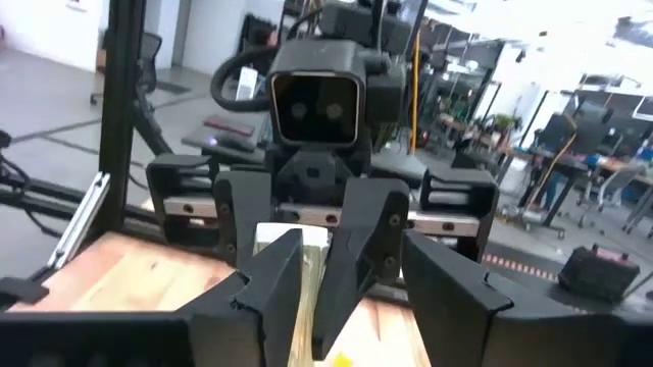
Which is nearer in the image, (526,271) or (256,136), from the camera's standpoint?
(256,136)

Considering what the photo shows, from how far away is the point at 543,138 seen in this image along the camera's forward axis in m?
4.019

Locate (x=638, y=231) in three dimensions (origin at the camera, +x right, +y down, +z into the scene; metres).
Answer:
(4.658, 0.685, 4.862)

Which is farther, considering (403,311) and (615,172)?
(615,172)

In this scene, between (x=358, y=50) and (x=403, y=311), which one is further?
(x=403, y=311)

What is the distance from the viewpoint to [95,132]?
3.022 meters

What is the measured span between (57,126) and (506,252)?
14.080 ft

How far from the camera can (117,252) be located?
1.738 ft

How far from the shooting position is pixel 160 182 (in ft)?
0.580

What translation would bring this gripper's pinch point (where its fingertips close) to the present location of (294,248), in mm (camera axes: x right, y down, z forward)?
(-18, -2, -20)

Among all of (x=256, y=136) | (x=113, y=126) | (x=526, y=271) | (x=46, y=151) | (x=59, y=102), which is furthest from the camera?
(x=59, y=102)

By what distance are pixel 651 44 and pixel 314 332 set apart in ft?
19.881

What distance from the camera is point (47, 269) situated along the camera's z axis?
459 millimetres

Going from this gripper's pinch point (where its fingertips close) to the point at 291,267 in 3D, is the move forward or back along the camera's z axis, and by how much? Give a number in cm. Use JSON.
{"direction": "back", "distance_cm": 2.5}

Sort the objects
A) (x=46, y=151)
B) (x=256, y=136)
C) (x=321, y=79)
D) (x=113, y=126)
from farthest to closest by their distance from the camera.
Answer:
(x=46, y=151) > (x=256, y=136) > (x=113, y=126) > (x=321, y=79)

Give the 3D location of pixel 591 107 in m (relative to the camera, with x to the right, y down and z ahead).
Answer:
(3.523, -1.030, 4.315)

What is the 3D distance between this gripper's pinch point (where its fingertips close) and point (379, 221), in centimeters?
4.2

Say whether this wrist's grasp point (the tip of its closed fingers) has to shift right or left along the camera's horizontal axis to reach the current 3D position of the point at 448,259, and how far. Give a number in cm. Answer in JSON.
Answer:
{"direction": "right", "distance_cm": 2.0}

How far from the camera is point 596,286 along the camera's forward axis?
2.753 metres

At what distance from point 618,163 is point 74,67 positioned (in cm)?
788.0

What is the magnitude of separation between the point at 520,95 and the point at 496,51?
28.95 inches

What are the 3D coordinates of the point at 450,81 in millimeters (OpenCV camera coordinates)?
(1954, -1616, 5085)

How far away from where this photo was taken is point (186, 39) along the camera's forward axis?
18.340 feet

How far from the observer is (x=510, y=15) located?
454.7cm

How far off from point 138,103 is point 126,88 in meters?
0.026

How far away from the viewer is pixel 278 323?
0.072 m

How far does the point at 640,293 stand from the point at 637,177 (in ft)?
7.318
